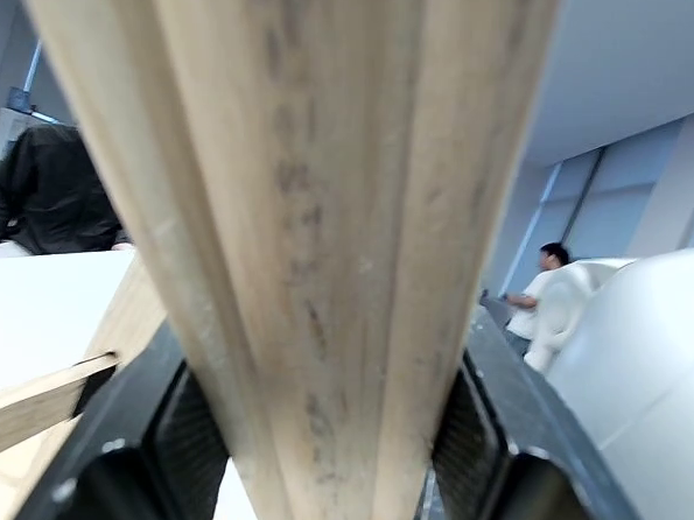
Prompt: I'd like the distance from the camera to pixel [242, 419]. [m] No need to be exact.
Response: 0.07

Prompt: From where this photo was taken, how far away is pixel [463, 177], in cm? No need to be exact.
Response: 8

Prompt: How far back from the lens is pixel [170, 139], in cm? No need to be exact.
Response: 9

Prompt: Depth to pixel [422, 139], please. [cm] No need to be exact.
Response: 8

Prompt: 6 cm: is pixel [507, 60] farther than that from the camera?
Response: yep

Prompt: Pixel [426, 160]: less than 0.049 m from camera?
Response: nope

